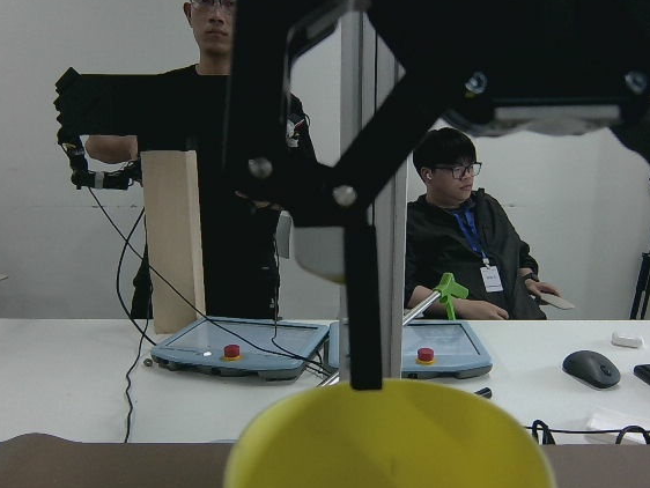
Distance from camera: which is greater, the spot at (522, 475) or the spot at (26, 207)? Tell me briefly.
The spot at (26, 207) is more distant.
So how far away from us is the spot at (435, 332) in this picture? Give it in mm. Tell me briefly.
About 1103 millimetres from the camera.
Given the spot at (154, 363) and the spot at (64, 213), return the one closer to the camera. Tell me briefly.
Closer: the spot at (154, 363)
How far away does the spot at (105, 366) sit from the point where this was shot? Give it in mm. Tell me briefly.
The camera is 1038 millimetres from the spot at (105, 366).
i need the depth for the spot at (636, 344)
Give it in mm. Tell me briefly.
Roughly 1096 millimetres.
